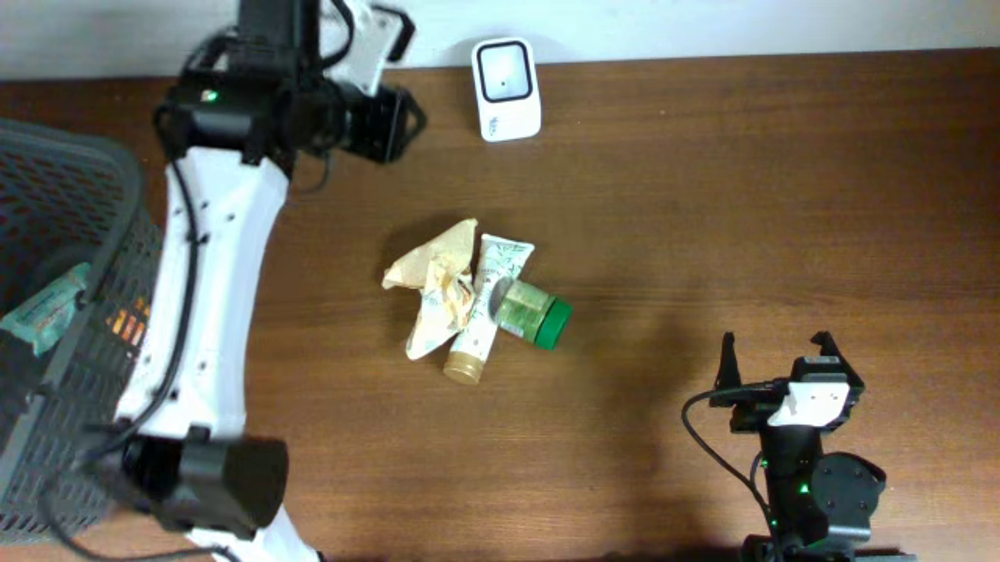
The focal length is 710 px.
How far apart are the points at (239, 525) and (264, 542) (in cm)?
7.3
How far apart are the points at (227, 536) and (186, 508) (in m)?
0.057
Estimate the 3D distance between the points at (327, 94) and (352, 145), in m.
0.069
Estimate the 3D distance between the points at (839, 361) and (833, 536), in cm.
20.4
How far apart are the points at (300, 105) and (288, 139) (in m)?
0.027
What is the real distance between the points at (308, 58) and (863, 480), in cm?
56.7
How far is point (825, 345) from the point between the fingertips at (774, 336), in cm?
5.2
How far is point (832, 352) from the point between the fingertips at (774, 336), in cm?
5.9
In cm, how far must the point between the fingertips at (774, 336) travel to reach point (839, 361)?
7.0
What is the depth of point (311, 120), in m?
0.521
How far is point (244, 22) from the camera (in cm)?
51.1
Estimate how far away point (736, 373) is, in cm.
72.4
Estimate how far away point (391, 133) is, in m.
0.620
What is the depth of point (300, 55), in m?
0.536
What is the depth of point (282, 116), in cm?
47.5
